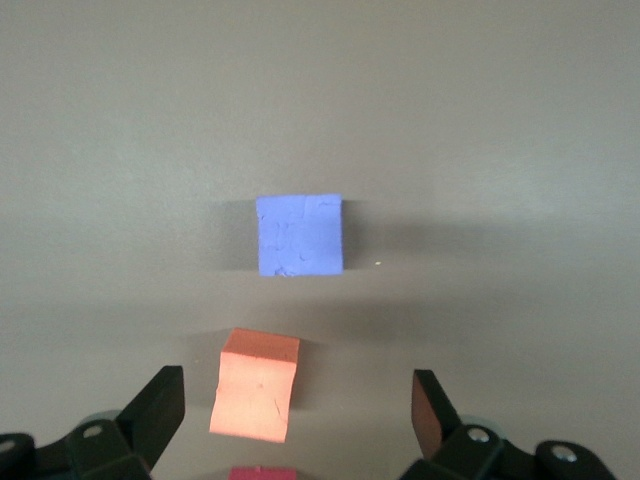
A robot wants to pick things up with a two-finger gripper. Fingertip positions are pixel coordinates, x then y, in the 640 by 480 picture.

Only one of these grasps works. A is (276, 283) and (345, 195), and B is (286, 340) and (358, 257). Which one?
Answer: A

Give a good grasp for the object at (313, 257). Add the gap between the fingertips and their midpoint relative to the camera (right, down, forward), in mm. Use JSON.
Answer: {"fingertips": [[248, 234], [351, 232]], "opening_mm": 82, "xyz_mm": [-18, -8, 313]}

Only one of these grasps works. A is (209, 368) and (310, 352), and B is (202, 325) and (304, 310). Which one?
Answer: A

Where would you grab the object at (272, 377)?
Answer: [[211, 373], [304, 386]]

